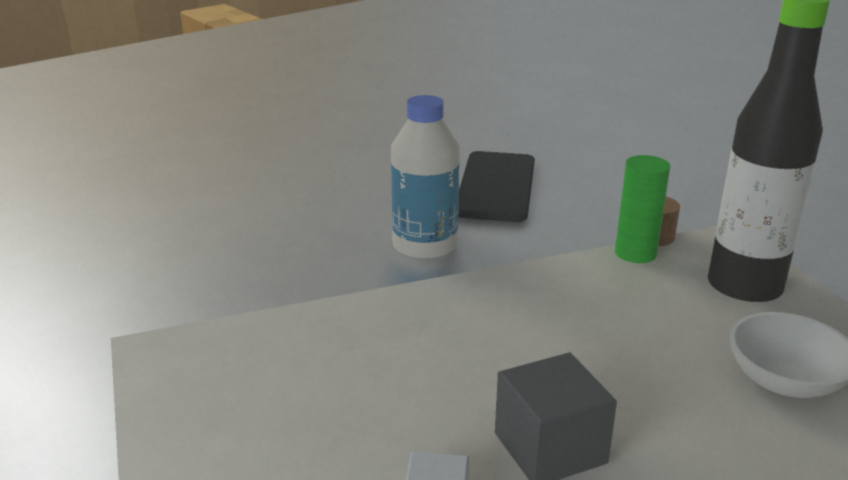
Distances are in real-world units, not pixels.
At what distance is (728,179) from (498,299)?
0.200 metres

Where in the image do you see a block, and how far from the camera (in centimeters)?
(554, 417), 48.2 centimeters

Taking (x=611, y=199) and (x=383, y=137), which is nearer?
(x=611, y=199)

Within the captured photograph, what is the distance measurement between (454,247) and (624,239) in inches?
5.73

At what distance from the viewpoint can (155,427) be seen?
0.549 m

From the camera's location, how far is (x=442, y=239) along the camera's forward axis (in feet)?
2.409

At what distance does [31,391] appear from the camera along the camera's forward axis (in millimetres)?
582

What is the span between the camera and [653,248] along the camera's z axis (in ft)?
2.382

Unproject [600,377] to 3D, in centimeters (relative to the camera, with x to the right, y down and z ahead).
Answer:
(12.2, 9.5, 59.4)

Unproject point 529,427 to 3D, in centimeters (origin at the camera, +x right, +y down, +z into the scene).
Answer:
(6.1, 10.8, 49.2)

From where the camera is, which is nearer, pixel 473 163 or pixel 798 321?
pixel 798 321

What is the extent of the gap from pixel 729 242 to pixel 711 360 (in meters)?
0.106

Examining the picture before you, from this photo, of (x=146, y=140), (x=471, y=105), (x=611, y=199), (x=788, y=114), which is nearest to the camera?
(x=788, y=114)

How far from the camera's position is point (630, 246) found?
72.4 cm

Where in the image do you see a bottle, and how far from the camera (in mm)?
(425, 182), 704 mm

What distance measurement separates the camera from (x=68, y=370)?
60.2 centimetres

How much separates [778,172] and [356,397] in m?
0.344

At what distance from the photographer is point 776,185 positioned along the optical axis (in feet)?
2.059

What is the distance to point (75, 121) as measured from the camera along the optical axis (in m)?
1.019
